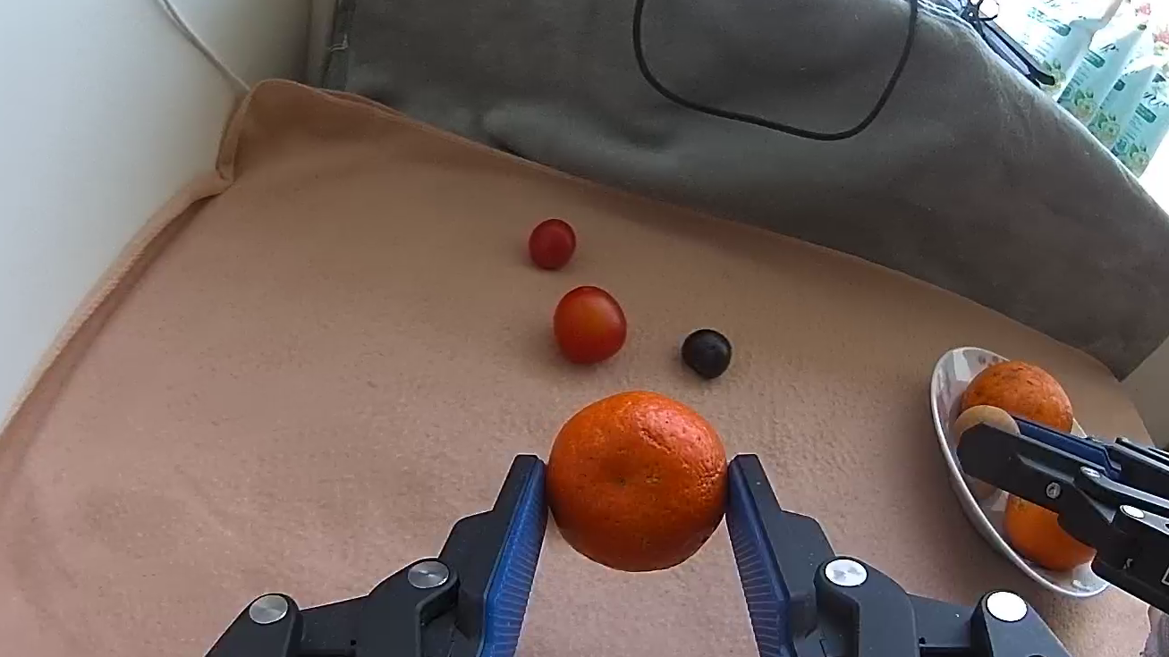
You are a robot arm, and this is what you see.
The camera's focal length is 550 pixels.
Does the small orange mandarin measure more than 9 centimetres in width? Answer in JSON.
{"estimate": false}

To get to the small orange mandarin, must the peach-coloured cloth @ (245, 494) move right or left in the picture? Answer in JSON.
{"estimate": "right"}

